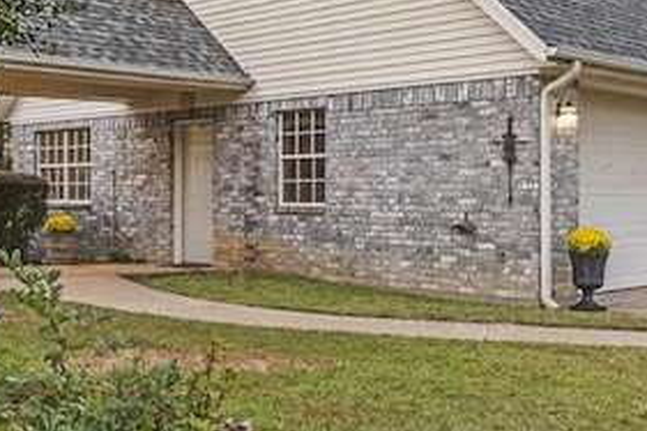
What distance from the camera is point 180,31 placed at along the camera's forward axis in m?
13.8

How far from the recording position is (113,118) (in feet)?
50.9

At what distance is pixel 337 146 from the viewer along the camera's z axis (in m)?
12.6

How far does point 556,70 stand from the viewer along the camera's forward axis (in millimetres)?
10485

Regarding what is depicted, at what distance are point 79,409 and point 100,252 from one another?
44.3 feet

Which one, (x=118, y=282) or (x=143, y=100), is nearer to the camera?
(x=118, y=282)

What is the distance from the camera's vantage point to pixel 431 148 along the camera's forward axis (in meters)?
11.6

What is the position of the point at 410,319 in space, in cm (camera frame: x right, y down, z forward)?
(81, 94, 955)

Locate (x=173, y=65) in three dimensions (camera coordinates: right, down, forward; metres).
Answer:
(-1.90, -1.90, 12.70)

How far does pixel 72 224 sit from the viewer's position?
1552cm

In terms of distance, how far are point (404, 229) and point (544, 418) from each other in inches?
252

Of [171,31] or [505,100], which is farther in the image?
[171,31]

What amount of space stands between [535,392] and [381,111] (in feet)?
20.8

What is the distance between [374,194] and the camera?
12.2 meters

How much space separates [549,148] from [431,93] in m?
1.63

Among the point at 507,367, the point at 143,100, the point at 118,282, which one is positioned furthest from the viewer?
the point at 143,100

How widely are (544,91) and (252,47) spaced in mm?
4586

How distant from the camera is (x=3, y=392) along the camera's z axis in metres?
2.83

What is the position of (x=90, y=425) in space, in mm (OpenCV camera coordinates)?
(-626, 558, 2778)

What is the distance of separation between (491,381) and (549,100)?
4726 millimetres

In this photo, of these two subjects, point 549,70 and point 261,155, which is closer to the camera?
point 549,70

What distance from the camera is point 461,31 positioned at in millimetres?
11178

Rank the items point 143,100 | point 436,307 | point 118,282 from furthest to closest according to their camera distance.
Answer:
point 143,100 → point 118,282 → point 436,307
